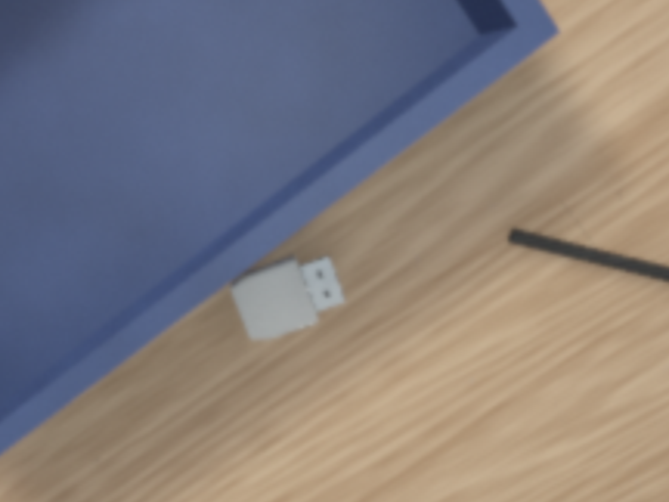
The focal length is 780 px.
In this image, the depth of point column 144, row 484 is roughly 23.9 centimeters.
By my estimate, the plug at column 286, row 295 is 22.1 centimeters from the camera.
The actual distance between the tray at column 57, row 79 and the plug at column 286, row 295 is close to 8.5 centimeters.
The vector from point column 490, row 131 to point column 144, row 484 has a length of 14.9 centimeters.
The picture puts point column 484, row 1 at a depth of 18.9 centimeters.
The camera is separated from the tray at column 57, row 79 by 21.0 centimeters.
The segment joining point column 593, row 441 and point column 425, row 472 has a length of 5.2 centimeters.
